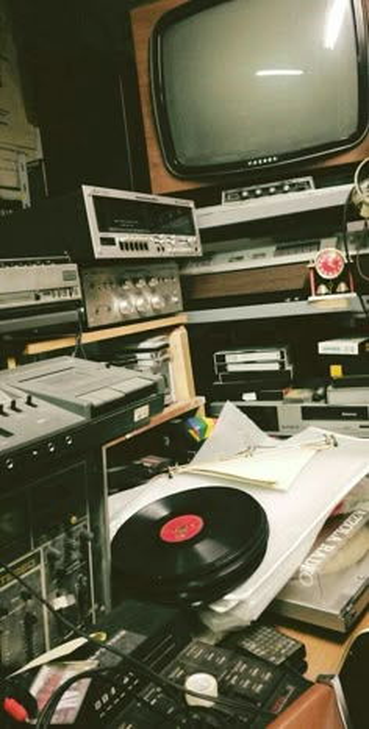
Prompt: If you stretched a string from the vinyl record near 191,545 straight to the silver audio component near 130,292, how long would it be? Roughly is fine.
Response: about 92cm

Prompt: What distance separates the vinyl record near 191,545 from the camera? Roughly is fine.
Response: about 170cm

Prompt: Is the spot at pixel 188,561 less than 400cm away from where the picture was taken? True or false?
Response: true

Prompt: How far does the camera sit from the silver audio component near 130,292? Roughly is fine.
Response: about 241cm

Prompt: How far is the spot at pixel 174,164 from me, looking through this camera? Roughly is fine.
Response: about 272cm

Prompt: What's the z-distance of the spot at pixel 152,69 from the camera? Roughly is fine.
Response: about 269cm

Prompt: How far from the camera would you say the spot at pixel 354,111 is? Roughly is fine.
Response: about 249cm

